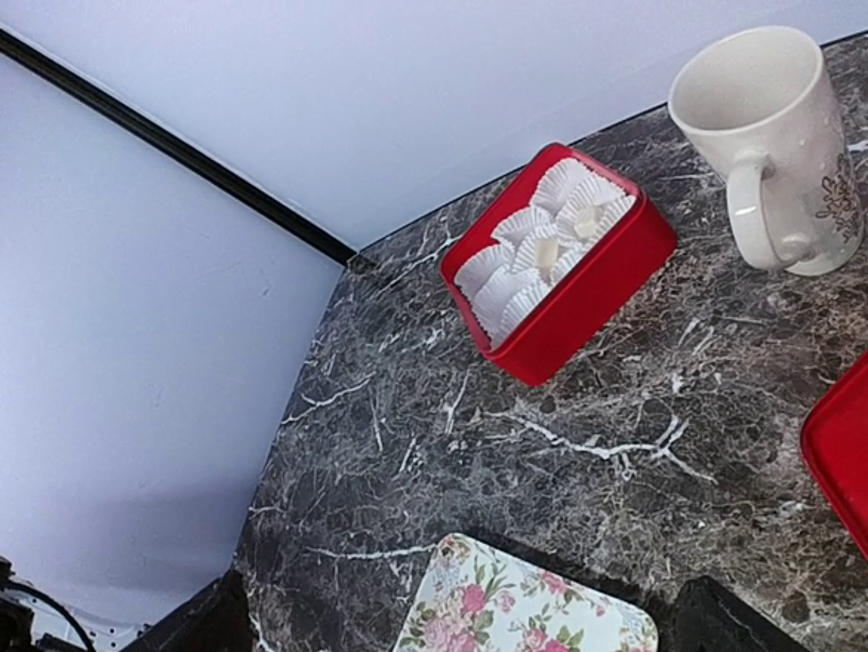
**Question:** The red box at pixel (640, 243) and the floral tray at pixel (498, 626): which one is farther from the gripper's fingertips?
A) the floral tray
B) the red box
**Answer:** B

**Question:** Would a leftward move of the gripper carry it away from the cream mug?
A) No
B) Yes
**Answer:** B

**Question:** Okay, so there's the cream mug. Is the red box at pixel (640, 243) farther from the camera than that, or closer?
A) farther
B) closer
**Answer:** A

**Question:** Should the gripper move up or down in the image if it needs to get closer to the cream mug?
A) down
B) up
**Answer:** B

